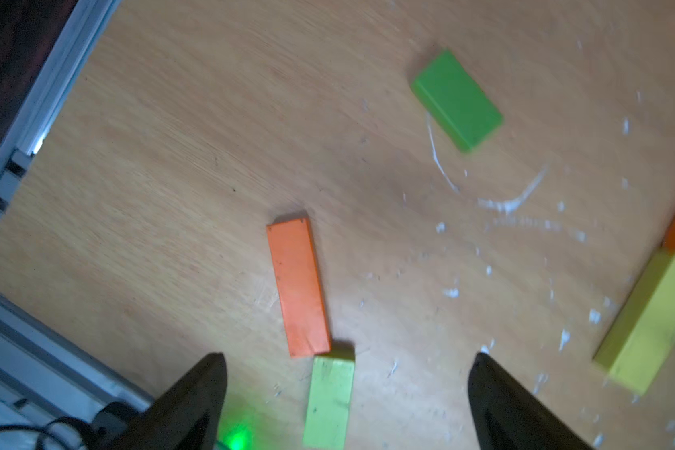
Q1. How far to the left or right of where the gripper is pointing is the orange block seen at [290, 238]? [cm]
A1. Left: 3.5 cm

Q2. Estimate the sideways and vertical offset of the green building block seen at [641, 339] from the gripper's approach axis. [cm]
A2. Right: 20.7 cm and down: 6.7 cm

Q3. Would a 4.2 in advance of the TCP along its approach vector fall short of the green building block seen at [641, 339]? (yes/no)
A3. No

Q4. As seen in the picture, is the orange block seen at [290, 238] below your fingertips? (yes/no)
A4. No

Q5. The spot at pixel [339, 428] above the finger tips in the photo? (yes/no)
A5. No

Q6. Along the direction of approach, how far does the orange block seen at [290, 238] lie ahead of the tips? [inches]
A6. Roughly 3.8 in

